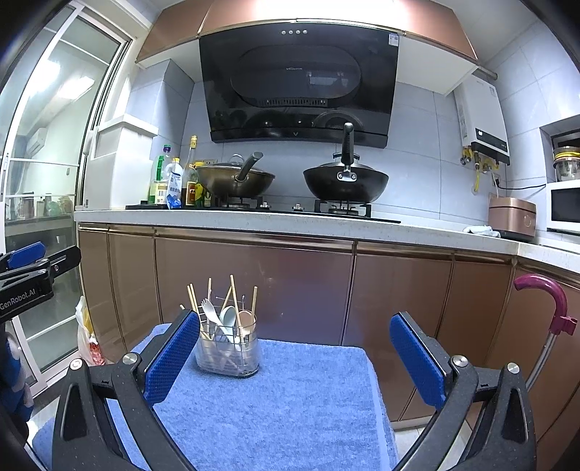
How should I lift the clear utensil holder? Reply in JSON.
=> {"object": "clear utensil holder", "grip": "gently around the sides", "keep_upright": true, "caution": "the utensils inside could spill"}
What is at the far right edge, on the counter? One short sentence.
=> It is a microwave.
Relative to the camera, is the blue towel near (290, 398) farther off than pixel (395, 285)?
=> nope
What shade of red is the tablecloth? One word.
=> Blue
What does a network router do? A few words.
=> Directs data between networks
